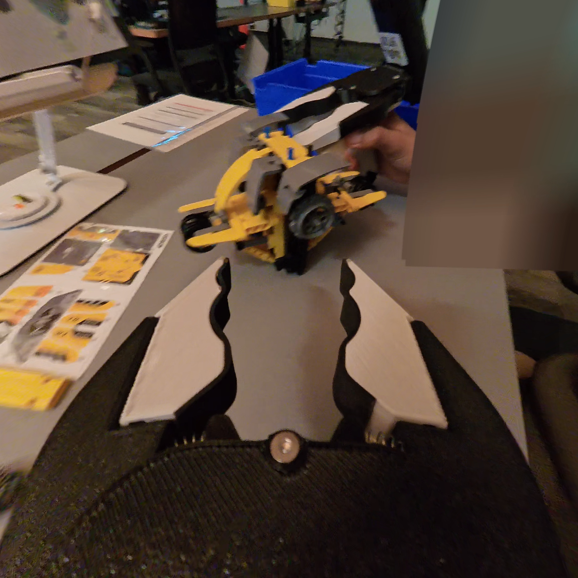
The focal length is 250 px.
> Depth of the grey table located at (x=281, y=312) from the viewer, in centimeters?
about 25 cm
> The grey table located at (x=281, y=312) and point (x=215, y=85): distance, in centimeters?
about 243 cm
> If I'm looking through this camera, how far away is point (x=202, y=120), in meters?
about 0.57 m
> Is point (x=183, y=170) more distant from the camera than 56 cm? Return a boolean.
false
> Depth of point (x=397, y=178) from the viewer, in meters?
about 0.33 m
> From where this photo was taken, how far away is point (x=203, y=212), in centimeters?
about 23 cm
